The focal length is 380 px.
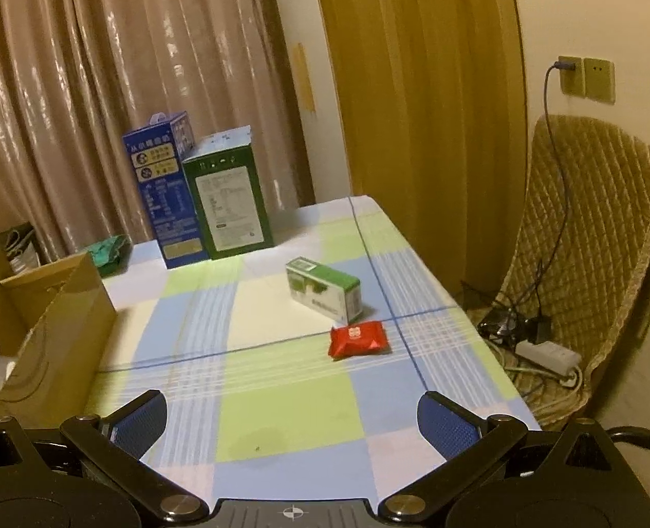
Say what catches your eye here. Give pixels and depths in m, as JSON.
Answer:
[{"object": "quilted cover", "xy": [602, 229], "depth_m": 0.623}, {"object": "checked cloth", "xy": [294, 409], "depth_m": 0.385}]

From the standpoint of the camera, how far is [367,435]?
341 mm

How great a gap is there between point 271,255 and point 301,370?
12.11 inches

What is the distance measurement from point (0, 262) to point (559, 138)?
1.91 metres

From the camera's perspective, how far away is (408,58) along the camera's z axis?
77.0 centimetres

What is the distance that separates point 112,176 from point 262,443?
5.076 ft

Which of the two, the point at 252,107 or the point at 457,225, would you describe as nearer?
the point at 457,225

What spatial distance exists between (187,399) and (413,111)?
2.481 feet

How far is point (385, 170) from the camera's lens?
34.79 inches

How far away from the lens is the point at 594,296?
2.149ft

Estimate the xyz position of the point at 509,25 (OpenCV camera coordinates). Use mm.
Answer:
(474, -609, 753)

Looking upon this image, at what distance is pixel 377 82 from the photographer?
2.582 feet

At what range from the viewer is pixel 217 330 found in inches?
20.78

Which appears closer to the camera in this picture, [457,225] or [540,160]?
[540,160]

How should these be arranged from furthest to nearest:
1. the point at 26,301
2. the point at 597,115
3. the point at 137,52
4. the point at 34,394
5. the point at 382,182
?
the point at 137,52
the point at 382,182
the point at 597,115
the point at 26,301
the point at 34,394

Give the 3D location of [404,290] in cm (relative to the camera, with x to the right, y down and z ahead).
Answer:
(11.4, 3.7, 54.8)

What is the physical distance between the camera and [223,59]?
1.41 meters

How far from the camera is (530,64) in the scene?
30.90 inches
